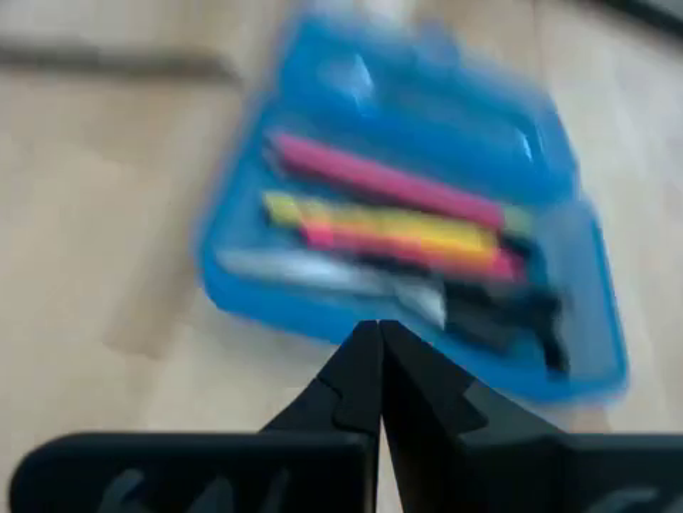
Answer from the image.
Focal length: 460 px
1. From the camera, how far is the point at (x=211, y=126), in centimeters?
24.9 cm from the camera.
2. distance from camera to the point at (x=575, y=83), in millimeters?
The point at (x=575, y=83) sits about 419 mm away.
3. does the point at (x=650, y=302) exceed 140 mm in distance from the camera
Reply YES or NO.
YES.
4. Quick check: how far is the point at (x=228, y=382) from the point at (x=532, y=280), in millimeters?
Roughly 173 mm in a straight line.
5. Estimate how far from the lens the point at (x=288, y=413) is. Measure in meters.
The depth is 0.063 m.
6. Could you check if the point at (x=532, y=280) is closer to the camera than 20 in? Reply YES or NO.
YES.
